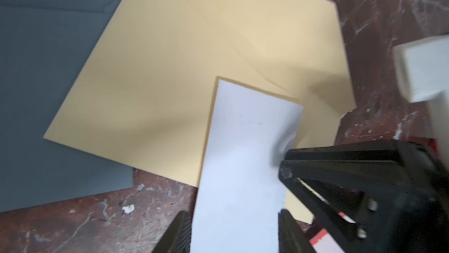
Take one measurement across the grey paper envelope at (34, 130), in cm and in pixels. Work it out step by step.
True span: about 8.9 cm
Opposite edges: (33, 9), (35, 204)
Span in the image = sqrt((35 - 33)^2 + (204 - 9)^2) = 195 px
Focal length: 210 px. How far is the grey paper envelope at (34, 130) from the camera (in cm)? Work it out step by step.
Depth = focal length * true span / span in the image = 210 * 8.9 / 195 = 9.6 cm
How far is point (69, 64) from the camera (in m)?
0.108
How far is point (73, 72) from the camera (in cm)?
10.9
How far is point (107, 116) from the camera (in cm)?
11.7
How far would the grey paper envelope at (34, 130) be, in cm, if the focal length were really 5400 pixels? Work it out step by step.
Depth = focal length * true span / span in the image = 5400 * 8.9 / 195 = 246.5 cm
